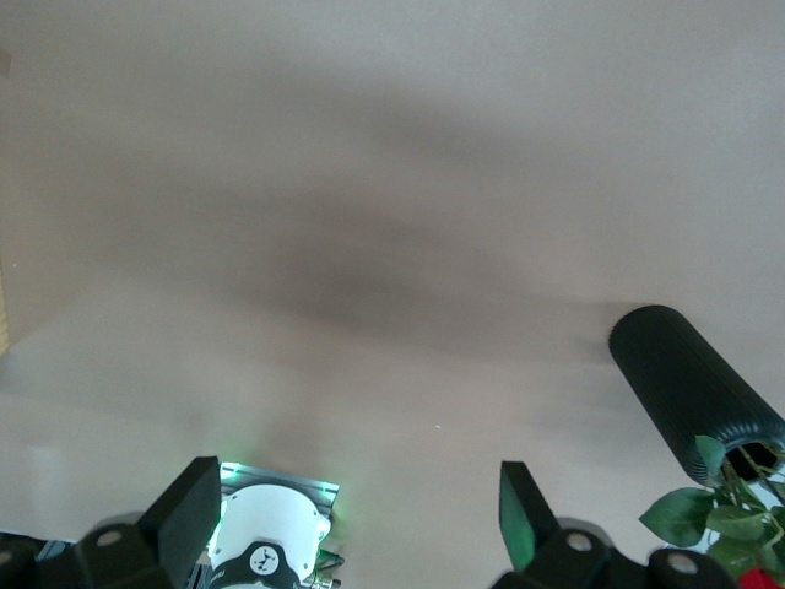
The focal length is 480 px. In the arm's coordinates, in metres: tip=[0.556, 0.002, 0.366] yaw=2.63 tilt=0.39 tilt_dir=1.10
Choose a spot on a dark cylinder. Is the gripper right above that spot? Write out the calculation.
Dark cylinder: pixel (691, 392)
Spot straight below the gripper: (375, 182)
Error right in the picture ~ 0.294 m
Error up in the picture ~ -0.163 m
Picture right, in the arm's axes = (cos(yaw), sin(yaw)) = (cos(2.63), sin(2.63)) = (-0.872, 0.490)
Picture up, in the arm's axes = (-sin(yaw), cos(yaw)) = (-0.490, -0.872)
Move = error right * picture right + error up * picture up = 0.294 * (-0.872, 0.490) + (-0.163) * (-0.490, -0.872) = (-0.176, 0.286) m
Target = tip + move = (0.556, 0.002) + (-0.176, 0.286) = (0.380, 0.288) m
Distance to move = sqrt((-0.176)**2 + 0.286**2) = 0.336 m
Lined up (within 0.02 m)? 0.336 >= 0.02, so no
